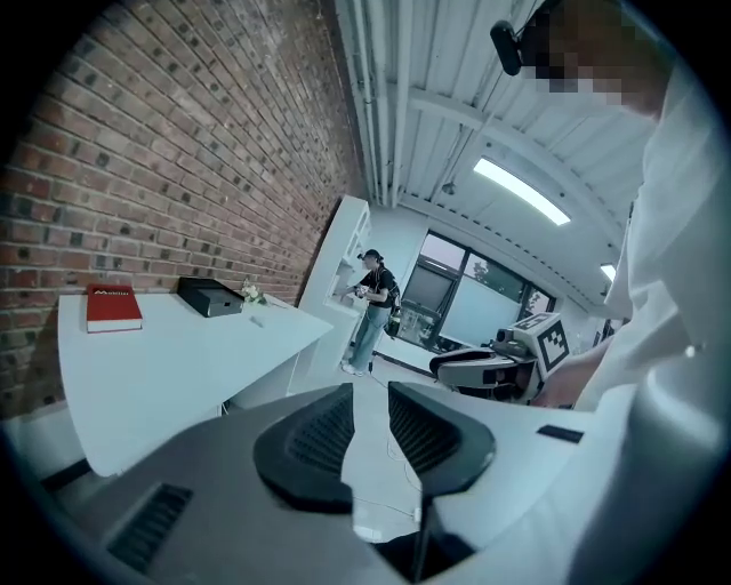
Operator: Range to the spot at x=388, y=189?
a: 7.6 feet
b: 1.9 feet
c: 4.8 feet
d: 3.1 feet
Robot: a
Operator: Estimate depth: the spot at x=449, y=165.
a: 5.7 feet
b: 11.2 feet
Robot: a
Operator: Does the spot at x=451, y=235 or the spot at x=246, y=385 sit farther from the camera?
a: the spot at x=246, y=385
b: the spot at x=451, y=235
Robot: b
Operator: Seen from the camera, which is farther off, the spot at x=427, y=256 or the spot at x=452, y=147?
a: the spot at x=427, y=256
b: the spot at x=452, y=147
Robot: a
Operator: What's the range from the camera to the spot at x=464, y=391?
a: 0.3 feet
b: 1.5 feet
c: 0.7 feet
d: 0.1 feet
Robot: c
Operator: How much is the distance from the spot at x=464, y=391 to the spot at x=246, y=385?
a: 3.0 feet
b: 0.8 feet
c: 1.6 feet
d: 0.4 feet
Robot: c
